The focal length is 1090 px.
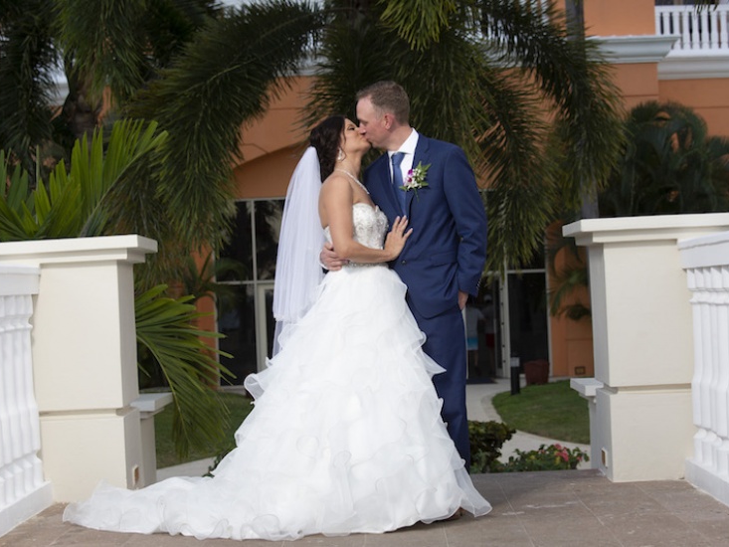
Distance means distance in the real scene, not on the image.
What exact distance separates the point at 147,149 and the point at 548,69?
5.14 m

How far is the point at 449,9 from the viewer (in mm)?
8394

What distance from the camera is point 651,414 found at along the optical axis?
5915mm

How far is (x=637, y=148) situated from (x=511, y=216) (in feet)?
31.9

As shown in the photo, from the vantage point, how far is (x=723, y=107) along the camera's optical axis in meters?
21.8

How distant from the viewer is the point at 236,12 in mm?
10155

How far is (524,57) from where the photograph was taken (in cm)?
1074

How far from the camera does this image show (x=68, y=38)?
30.0ft

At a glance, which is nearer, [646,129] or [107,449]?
[107,449]

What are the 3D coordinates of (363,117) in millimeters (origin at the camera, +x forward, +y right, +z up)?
(5247, -5, 750)

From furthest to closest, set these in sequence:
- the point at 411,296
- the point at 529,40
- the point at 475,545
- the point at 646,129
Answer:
the point at 646,129 → the point at 529,40 → the point at 411,296 → the point at 475,545

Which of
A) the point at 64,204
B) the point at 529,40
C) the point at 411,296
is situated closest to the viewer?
the point at 411,296

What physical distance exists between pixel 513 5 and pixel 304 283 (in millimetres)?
6028

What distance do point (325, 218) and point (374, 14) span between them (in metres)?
5.23

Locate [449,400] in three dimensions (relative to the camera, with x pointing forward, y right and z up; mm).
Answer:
(5210, 404, -606)

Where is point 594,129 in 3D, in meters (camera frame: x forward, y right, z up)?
(10.23, 2.15, 1.35)

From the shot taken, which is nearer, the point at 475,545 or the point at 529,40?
the point at 475,545

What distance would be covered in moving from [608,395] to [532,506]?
3.15 feet

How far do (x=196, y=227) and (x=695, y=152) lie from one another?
12.4 meters

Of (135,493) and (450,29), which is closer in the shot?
(135,493)

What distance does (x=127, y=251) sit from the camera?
5.63m

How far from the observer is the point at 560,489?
228 inches

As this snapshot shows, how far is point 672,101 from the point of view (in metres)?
20.3
